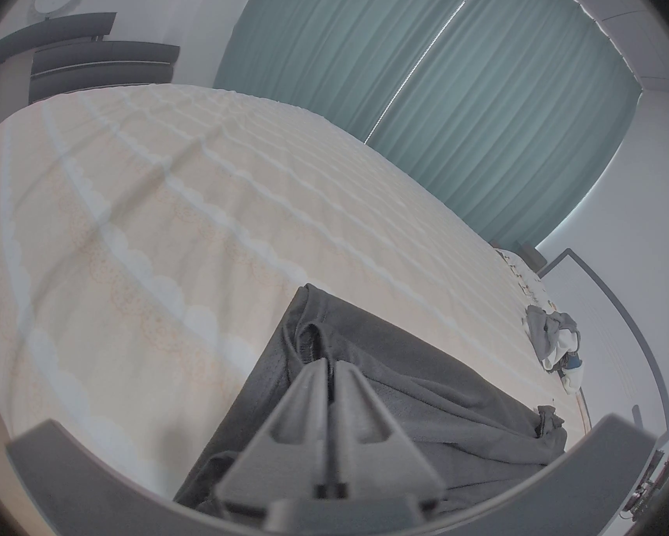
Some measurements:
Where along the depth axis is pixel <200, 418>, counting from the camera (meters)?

Roughly 0.070 meters.

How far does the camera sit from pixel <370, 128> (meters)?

Estimated at 1.301 meters.

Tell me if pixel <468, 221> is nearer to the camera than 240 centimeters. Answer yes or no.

yes

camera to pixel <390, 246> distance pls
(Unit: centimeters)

I'd say 27.8 centimeters.

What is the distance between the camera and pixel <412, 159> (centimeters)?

133.6 centimeters.

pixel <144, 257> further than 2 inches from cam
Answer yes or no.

yes

